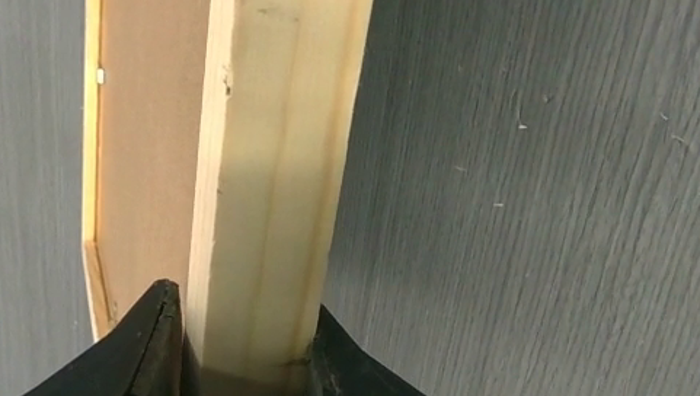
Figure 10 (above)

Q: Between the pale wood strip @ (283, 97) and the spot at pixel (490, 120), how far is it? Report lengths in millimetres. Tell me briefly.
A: About 202 mm apart.
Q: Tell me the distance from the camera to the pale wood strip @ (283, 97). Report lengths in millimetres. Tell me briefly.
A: Estimated at 91 mm.
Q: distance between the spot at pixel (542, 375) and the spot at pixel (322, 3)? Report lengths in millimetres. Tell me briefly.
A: Straight line: 246 mm.
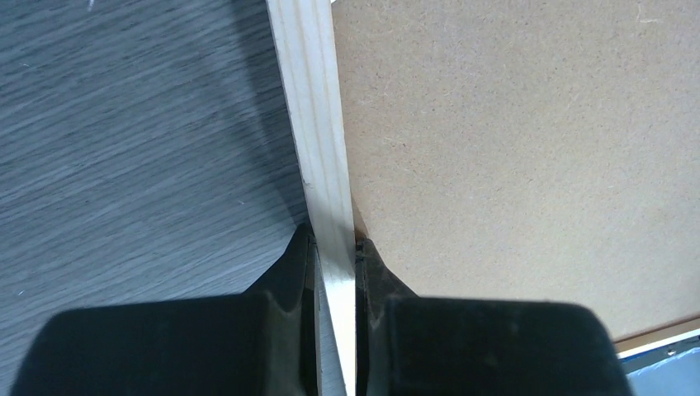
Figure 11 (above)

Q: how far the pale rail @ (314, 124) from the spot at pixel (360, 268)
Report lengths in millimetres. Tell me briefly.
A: roughly 48 mm
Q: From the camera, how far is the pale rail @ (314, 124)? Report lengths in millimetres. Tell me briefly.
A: 115 mm or so.
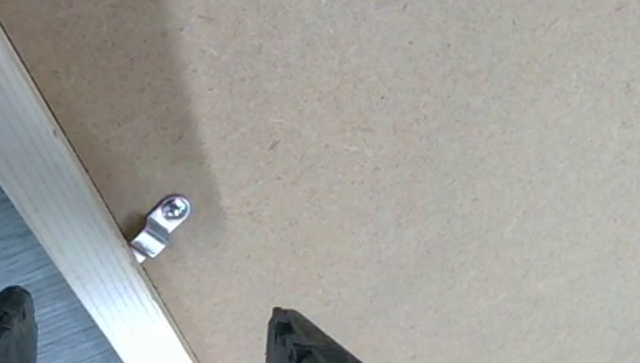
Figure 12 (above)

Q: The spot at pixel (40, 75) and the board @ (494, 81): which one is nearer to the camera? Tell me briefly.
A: The spot at pixel (40, 75).
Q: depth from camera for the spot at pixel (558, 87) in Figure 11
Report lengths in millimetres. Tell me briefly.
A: 131 mm from the camera.
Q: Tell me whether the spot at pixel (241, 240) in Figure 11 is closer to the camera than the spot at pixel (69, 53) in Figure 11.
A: No.
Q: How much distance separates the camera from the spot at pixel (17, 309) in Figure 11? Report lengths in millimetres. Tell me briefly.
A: Somewhere near 141 mm.
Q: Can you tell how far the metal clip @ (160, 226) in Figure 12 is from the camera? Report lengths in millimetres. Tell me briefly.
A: 169 mm, roughly.
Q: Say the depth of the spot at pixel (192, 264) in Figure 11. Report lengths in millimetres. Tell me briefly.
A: Around 150 mm.
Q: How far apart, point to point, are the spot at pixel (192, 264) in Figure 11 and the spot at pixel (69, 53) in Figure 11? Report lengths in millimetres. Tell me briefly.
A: Just about 87 mm.
